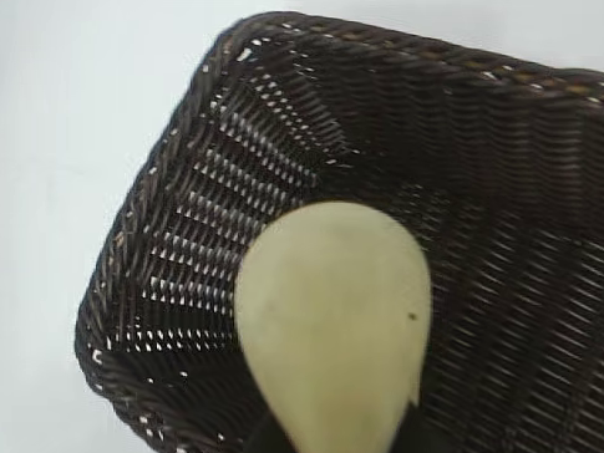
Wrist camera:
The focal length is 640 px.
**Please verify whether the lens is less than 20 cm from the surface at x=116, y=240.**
No.

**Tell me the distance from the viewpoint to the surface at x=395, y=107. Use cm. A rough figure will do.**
30

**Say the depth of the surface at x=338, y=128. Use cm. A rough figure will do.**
36

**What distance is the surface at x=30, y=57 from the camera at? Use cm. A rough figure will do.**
56

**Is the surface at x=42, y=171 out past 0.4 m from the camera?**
Yes.

